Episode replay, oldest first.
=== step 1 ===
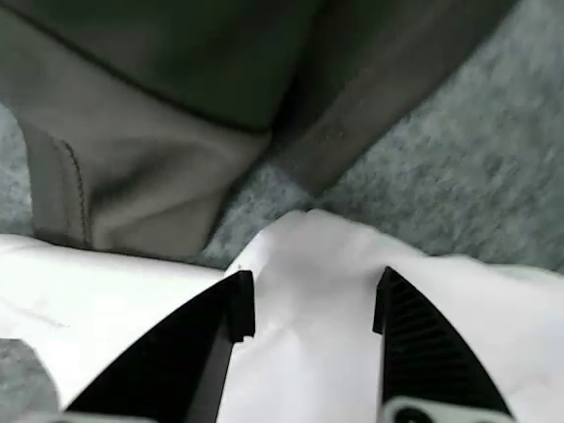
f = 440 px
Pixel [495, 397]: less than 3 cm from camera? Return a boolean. False
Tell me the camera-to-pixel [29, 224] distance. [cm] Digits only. 14.6
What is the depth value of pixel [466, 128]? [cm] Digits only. 13.6
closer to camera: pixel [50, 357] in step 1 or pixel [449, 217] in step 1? pixel [449, 217] in step 1
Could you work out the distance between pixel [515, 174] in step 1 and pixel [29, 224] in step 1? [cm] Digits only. 15.9
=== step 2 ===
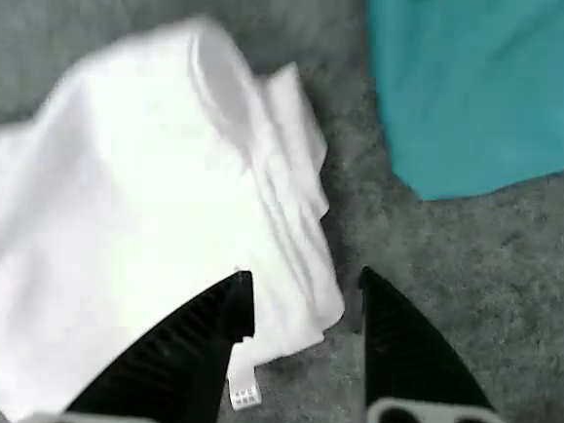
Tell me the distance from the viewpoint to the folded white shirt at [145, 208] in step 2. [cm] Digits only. 21.7
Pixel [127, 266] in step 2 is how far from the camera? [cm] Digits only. 22.2
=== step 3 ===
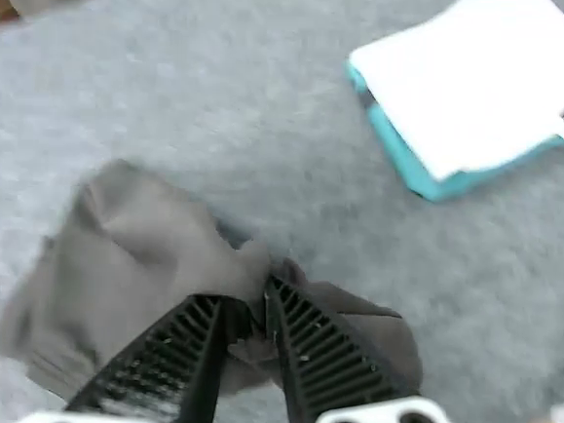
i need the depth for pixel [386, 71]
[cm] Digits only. 38.5
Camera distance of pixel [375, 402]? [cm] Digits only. 8.2
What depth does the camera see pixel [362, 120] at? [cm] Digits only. 40.3
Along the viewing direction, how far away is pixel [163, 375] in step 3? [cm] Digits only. 8.9
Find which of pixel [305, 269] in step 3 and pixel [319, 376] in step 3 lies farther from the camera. pixel [305, 269] in step 3
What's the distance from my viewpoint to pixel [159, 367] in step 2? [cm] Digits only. 9.1
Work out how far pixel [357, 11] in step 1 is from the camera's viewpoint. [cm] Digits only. 11.8
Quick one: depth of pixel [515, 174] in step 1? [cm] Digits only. 14.3
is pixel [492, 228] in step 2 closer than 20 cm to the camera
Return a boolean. False
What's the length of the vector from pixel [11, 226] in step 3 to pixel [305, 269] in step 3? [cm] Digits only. 25.7
